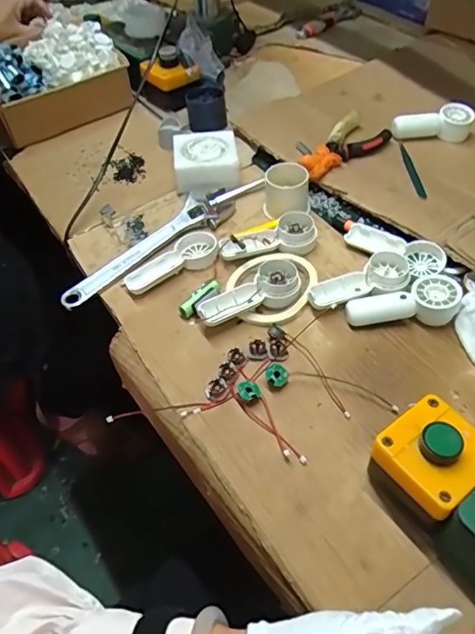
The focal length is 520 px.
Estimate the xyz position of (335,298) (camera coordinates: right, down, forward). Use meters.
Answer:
(0.101, -0.019, 0.531)

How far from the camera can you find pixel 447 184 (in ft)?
2.13

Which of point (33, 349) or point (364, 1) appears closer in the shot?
point (33, 349)

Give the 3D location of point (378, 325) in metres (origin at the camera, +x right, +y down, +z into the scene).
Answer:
(0.140, 0.009, 0.509)

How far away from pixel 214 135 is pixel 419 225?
0.943 ft

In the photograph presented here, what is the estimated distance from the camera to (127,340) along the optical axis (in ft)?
1.71

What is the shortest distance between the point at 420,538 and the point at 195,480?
185mm

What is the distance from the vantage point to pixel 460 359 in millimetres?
479

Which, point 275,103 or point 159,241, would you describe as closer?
point 159,241

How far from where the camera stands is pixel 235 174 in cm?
66.3

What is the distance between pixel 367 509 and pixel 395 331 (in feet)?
0.59

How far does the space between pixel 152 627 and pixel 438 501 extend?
19.9 cm

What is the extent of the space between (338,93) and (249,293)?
1.419 feet

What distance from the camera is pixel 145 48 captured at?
31.93 inches

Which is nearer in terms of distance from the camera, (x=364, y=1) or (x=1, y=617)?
(x=1, y=617)

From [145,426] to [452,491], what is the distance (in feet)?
3.13

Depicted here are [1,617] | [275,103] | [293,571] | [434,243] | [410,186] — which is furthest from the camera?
[275,103]

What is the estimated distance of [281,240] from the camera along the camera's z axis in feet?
1.91

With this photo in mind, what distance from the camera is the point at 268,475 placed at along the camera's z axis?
42.4 cm

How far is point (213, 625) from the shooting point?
12.13 inches

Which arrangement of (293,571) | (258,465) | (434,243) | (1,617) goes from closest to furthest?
(1,617), (293,571), (258,465), (434,243)

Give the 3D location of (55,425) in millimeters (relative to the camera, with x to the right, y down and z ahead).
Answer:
(-408, 242, 1180)

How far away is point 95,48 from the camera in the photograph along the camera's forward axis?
78.8 centimetres
